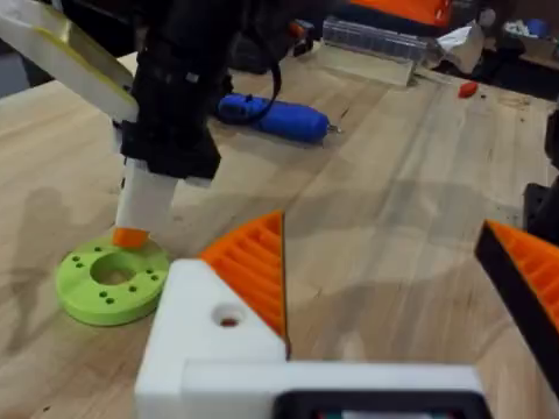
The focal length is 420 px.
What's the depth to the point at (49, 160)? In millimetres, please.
500 mm
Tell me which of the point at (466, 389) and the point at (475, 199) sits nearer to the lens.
the point at (466, 389)
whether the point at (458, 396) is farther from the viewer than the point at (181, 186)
no
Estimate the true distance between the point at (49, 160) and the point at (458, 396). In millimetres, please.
519 mm
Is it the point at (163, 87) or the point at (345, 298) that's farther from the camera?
the point at (345, 298)
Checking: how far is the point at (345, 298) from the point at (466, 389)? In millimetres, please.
281 mm
